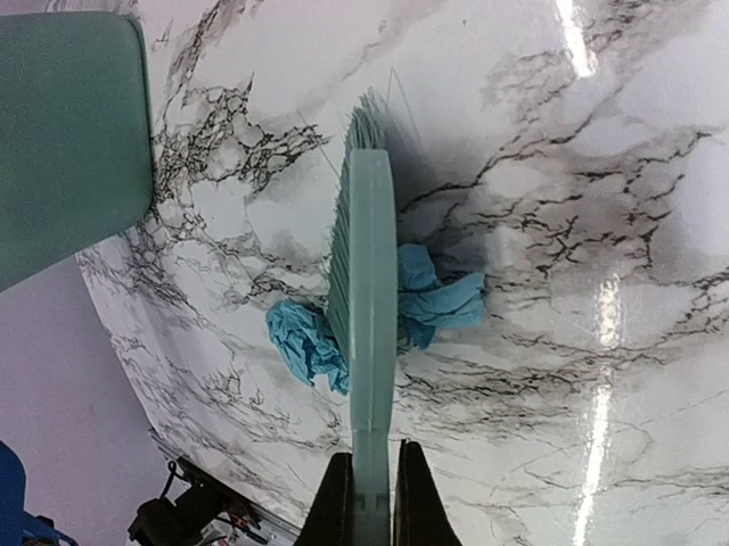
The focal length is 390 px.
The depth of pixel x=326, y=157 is 17.4 centimetres.
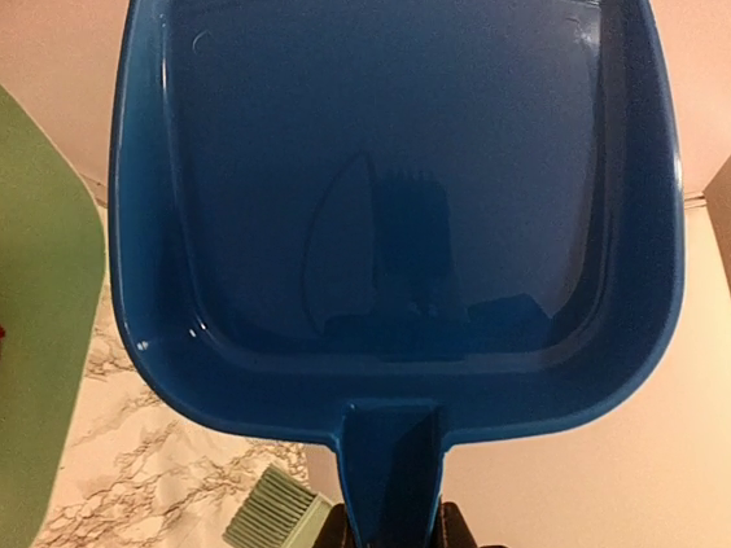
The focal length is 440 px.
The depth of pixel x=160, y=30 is 9.0 centimetres.
